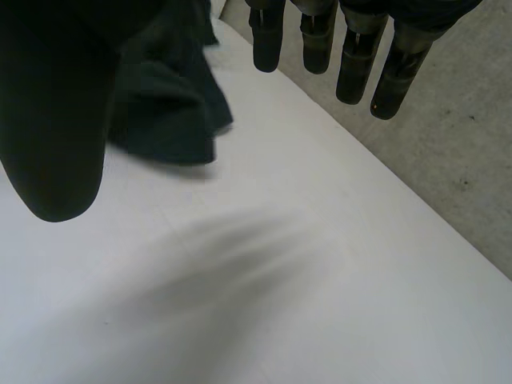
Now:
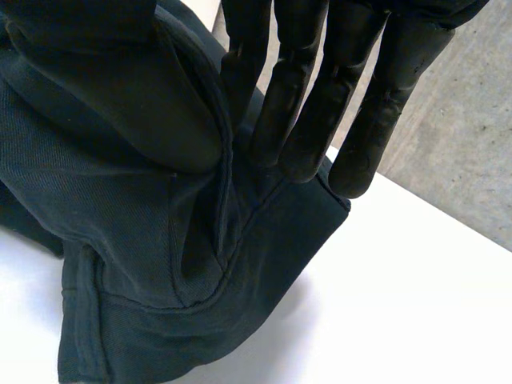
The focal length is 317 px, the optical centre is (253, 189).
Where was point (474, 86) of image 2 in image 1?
[448, 72]
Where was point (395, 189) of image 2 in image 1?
[364, 154]
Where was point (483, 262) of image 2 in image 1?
[410, 219]
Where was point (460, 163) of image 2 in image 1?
[423, 140]
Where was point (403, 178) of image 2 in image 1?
[376, 145]
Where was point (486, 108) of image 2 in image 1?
[453, 94]
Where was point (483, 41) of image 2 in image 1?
[464, 33]
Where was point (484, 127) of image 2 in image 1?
[448, 111]
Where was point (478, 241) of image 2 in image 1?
[416, 205]
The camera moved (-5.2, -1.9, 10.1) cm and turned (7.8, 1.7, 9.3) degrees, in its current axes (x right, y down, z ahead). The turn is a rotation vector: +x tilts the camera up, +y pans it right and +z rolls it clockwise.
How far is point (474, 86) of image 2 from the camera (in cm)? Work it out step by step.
Match in image 1: (448, 72)
Lens distortion: small
With the camera's turn undone = (448, 72) rotated by (-7.8, -1.7, -9.3) degrees = (410, 93)
Shift in x = 410 - 474 = -64 px
Pixels from centre = 410 - 253 = 157 px
Depth = (focal length * move right - pixels from centre * move ahead) / shift = (317 * (-5.2) - 157 * 10.1) / (-64) = (-1648.4 - 1585.7) / (-64) = -3234.1 / (-64) = 50.5 cm
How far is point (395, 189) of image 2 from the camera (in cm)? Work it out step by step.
Match in image 1: (364, 154)
Lens distortion: small
With the camera's turn undone = (364, 154) rotated by (-7.8, -1.7, -9.3) degrees = (349, 181)
Shift in x = 349 - 395 = -46 px
Pixels from centre = 349 - 253 = 96 px
Depth = (focal length * move right - pixels from centre * move ahead) / shift = (317 * (-5.2) - 96 * 10.1) / (-46) = (-1648.4 - 969.6) / (-46) = -2618 / (-46) = 56.9 cm
